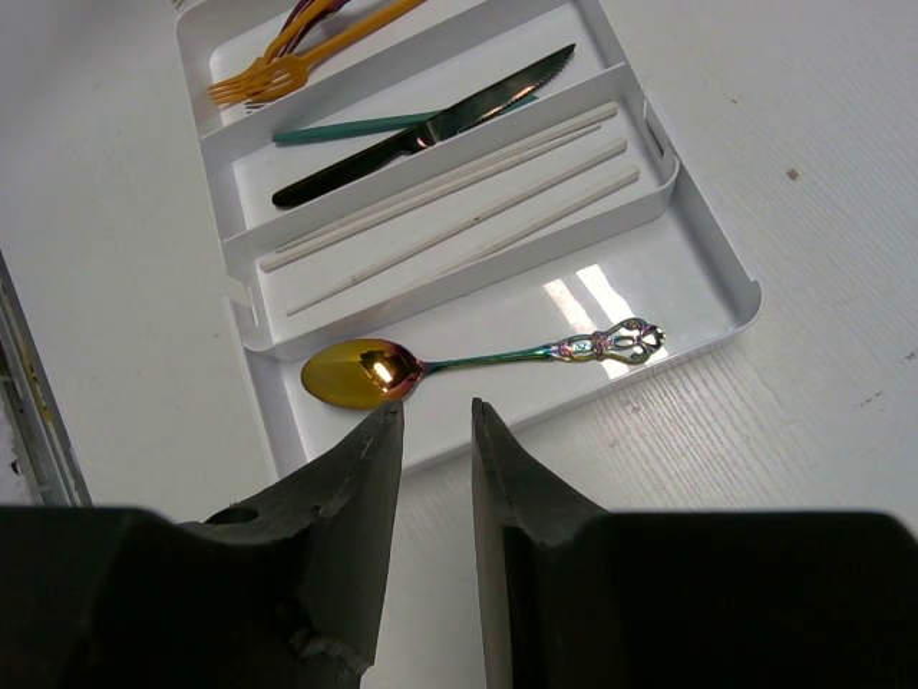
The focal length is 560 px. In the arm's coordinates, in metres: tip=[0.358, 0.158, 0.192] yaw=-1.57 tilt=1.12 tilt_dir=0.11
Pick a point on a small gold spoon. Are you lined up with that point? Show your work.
Small gold spoon: pixel (359, 373)
Going straight down, the gripper lands at: (517, 450)
Offset right in the image ≈ -0.086 m
Offset up in the image ≈ 0.042 m
Image right, in the arm's axes = (cos(yaw), sin(yaw)) = (cos(-1.57), sin(-1.57)) = (0.001, -1.000)
Image up, in the arm's axes = (-sin(yaw), cos(yaw)) = (1.000, 0.001)
Move = offset right × image right + offset up × image up = -0.086 × (0.001, -1.000) + 0.042 × (1.000, 0.001) = (0.042, 0.086) m
Goal = tip + move = (0.358, 0.158) + (0.042, 0.086) = (0.400, 0.244) m
Length of the move = √(0.042² + 0.086²) = 0.096 m
Lined up (within 0.02 m)? 0.096 ≥ 0.02, so no
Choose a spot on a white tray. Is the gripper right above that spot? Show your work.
White tray: pixel (649, 254)
Going straight down, the gripper lands at: (517, 450)
Offset right in the image ≈ 0.078 m
Offset up in the image ≈ 0.108 m
Image right, in the arm's axes = (cos(yaw), sin(yaw)) = (cos(-1.57), sin(-1.57)) = (0.001, -1.000)
Image up, in the arm's axes = (-sin(yaw), cos(yaw)) = (1.000, 0.001)
Move = offset right × image right + offset up × image up = 0.078 × (0.001, -1.000) + 0.108 × (1.000, 0.001) = (0.108, -0.078) m
Goal = tip + move = (0.358, 0.158) + (0.108, -0.078) = (0.466, 0.080) m
Length of the move = √(0.108² + (-0.078)²) = 0.133 m
Lined up (within 0.02 m)? 0.133 ≥ 0.02, so no
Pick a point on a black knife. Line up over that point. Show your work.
Black knife: pixel (482, 106)
Going straight down, the gripper lands at: (517, 450)
Offset right in the image ≈ -0.016 m
Offset up in the image ≈ 0.214 m
Image right, in the arm's axes = (cos(yaw), sin(yaw)) = (cos(-1.57), sin(-1.57)) = (0.001, -1.000)
Image up, in the arm's axes = (-sin(yaw), cos(yaw)) = (1.000, 0.001)
Move = offset right × image right + offset up × image up = -0.016 × (0.001, -1.000) + 0.214 × (1.000, 0.001) = (0.214, 0.016) m
Goal = tip + move = (0.358, 0.158) + (0.214, 0.016) = (0.572, 0.174) m
Length of the move = √(0.214² + 0.016²) = 0.215 m
Lined up before moving (within 0.02 m)? 0.215 ≥ 0.02, so no
